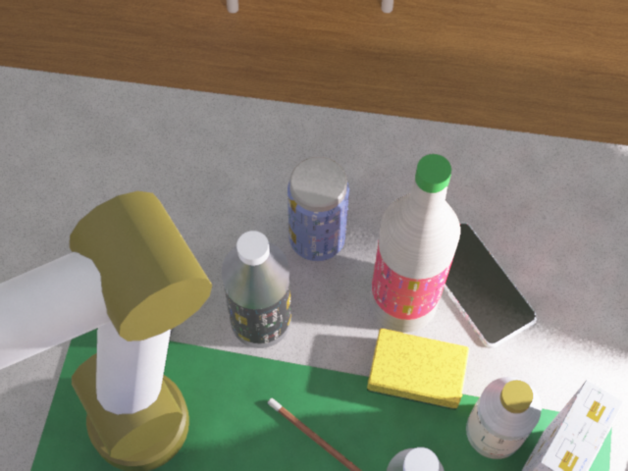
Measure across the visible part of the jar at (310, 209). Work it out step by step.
Physical size ≈ 6.1 cm
Edges: (288, 209), (346, 209)
Apparent size = 346 - 288 = 58 px
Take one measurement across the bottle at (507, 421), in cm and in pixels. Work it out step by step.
Physical size ≈ 5.8 cm
Edges: (478, 399), (527, 436)
Apparent size = √((527 - 478)² + (436 - 399)²) = 61 px
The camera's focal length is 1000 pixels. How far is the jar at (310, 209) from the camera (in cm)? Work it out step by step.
Distance = focal length · physical size / apparent size = 1000 · 6.1 / 58 = 105.2 cm
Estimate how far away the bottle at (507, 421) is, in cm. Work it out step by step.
Distance = focal length · physical size / apparent size = 1000 · 5.8 / 61 = 95.1 cm
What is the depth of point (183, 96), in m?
1.25
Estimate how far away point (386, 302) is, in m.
1.06
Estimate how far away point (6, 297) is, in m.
0.75
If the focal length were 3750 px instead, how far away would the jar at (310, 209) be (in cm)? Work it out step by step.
Distance = focal length · physical size / apparent size = 3750 · 6.1 / 58 = 394.4 cm
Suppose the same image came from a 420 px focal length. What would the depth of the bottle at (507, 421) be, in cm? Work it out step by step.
Distance = focal length · physical size / apparent size = 420 · 5.8 / 61 = 39.9 cm
